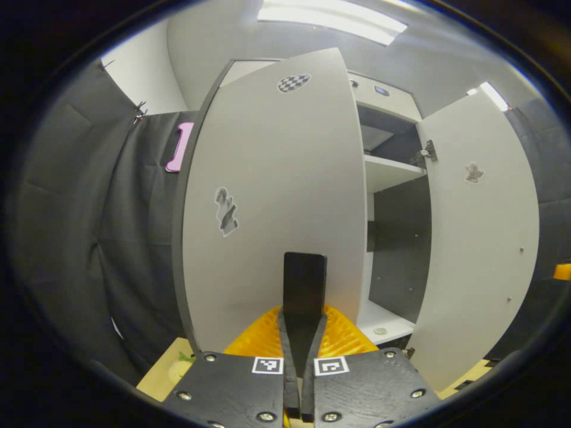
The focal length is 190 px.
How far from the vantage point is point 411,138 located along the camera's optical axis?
0.29m

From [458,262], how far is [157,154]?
82.6cm

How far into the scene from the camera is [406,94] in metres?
0.23

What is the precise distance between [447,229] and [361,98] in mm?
275

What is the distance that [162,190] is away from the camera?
0.52 metres

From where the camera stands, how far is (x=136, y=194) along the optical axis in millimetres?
484

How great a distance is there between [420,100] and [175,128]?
0.73 meters

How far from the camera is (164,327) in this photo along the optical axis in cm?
46.6

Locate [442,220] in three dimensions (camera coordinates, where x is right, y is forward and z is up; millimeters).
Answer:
(245, 224, -10)

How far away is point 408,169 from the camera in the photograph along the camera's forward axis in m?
0.26

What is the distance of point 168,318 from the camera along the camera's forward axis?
0.48m

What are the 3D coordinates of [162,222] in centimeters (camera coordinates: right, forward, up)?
(-39.4, 51.7, -2.7)

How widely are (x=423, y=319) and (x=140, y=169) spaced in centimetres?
87.2

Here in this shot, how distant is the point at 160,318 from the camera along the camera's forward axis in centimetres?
46.9

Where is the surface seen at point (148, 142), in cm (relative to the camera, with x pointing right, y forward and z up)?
(-49.1, 50.3, 28.6)

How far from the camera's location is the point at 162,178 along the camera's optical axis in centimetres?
52.4
